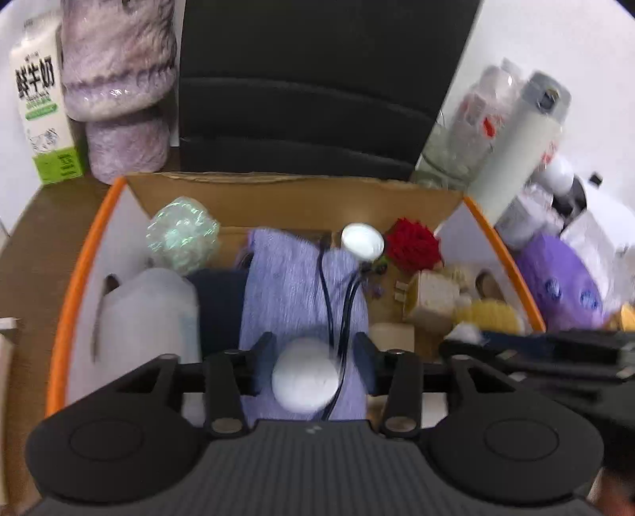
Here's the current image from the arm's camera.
<question>Where along the depth axis is the lilac cloth seen at <286, 286>, counting from the camera?</question>
<answer>Roughly 196 mm.</answer>
<question>Distance between the white round lid seen at <363, 241> and the wrapped lilac vase seen at <119, 87> please</question>
<answer>Around 277 mm.</answer>
<question>Estimate the true distance between the green bubble-wrapped ball seen at <183, 234> and the lilac cloth seen at <286, 286>.</question>
<answer>I'd say 80 mm.</answer>
<question>Checking: how far is the wrapped lilac vase seen at <119, 87> from my camera right now?</question>
<answer>Close to 192 mm.</answer>
